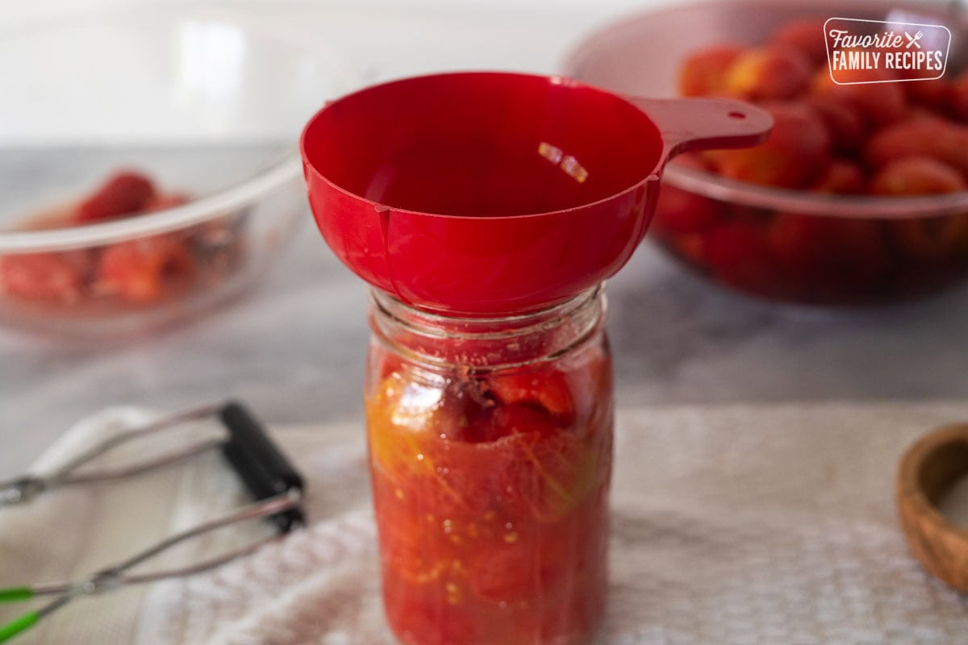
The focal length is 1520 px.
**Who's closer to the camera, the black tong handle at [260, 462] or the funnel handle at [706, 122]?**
the funnel handle

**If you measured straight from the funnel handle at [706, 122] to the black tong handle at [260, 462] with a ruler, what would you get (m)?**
~0.276 m

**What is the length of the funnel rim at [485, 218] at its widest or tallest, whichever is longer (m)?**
~0.127 m

